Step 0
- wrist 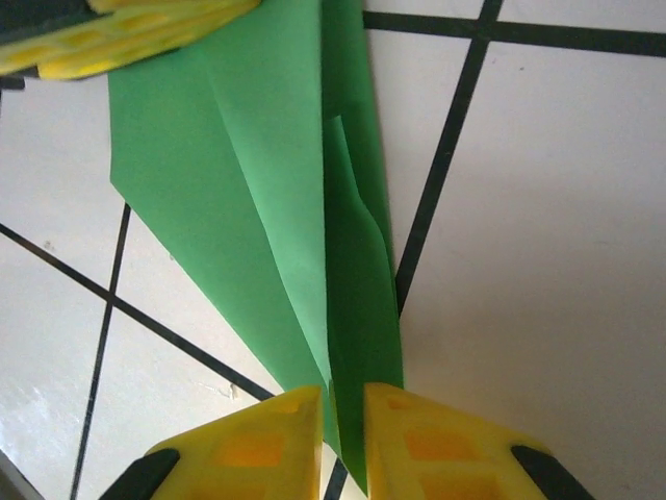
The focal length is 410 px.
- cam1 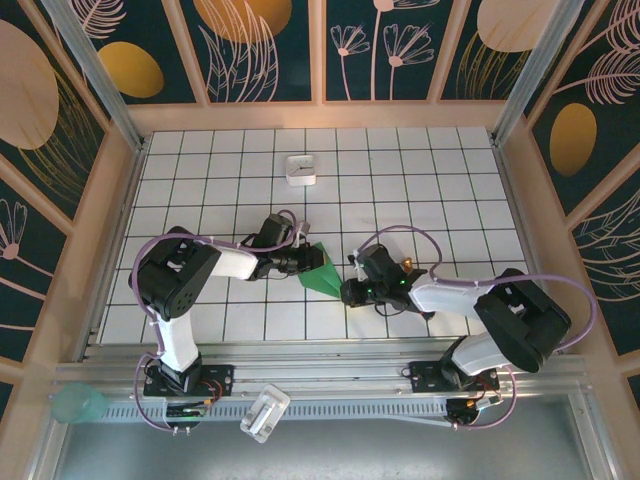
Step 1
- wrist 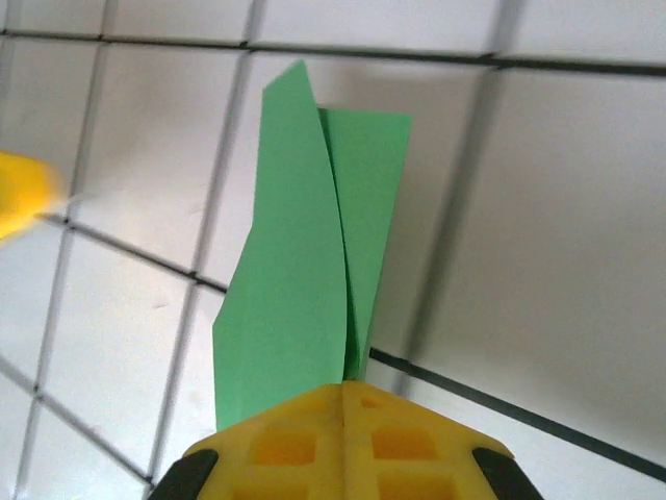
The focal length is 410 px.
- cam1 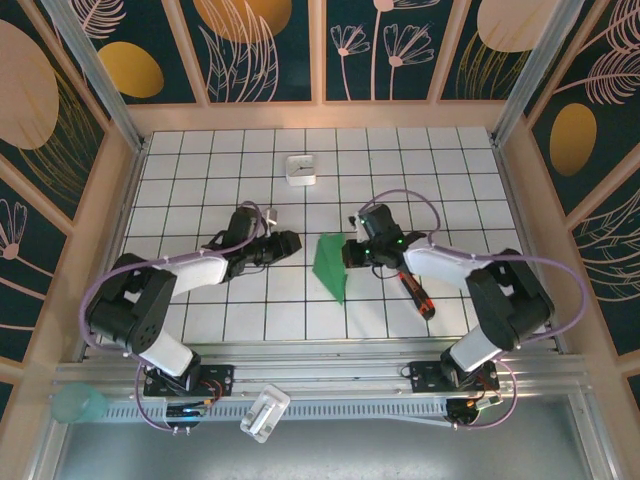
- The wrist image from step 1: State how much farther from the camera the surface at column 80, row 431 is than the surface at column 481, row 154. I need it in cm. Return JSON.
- {"result_cm": 8.9}
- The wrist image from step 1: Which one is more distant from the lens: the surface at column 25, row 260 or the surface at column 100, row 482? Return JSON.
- {"result": "surface at column 25, row 260"}
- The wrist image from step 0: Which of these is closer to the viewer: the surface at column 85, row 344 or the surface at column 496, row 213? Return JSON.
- {"result": "surface at column 496, row 213"}
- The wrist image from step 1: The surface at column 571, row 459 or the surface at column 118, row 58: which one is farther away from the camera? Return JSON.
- {"result": "surface at column 118, row 58"}
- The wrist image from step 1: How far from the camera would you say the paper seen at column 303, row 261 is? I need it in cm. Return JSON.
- {"result_cm": 11.9}
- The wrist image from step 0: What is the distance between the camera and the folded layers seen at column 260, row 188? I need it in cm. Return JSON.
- {"result_cm": 10.8}
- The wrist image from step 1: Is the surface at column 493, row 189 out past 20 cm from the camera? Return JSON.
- {"result": false}
